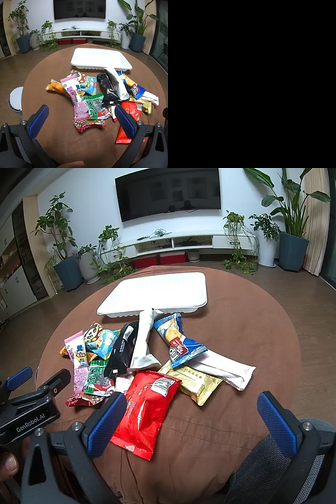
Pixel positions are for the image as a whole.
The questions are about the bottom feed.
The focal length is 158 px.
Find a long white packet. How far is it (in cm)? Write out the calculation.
Pixel: (224, 368)
Edges: (198, 355), (250, 380)
Span in pixels = √((250 − 198)² + (380 − 355)²) = 58 px
Physical span ≈ 8.7 cm
Depth = focal length × physical span / span in pixels = 158 × 8.7 / 58 = 23.7 cm
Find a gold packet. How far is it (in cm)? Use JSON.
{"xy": [199, 385], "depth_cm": 21.6}
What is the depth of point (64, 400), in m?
0.208
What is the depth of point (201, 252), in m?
1.956
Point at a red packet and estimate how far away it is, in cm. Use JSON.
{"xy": [145, 413], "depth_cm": 17.7}
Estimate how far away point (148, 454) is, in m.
0.151
